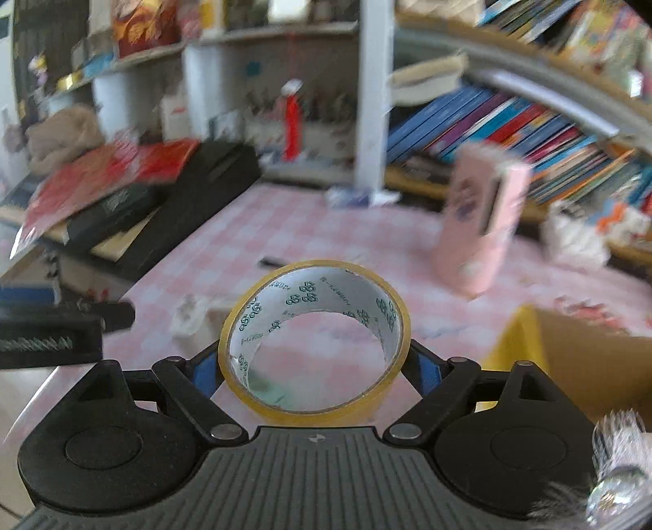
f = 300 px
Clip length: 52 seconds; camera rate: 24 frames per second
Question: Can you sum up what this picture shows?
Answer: A black gripper holds a roll of tape above a table with a pink checked cover, with cluttered shelves behind it.

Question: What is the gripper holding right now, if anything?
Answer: A roll of tape

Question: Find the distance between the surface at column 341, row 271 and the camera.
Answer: 5.5 inches

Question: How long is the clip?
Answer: The clip is 52 seconds long.

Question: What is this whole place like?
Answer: It looks like a busy, cluttered indoor space with a table covered in pink and white checks. Shelves behind it hold a row of colourful books or cases and many small items. A pink object stands on the table, and a yellow and brown box sits at the right.

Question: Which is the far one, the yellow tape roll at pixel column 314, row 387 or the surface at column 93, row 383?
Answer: the yellow tape roll at pixel column 314, row 387

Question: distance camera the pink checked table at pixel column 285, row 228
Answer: 16.9 inches

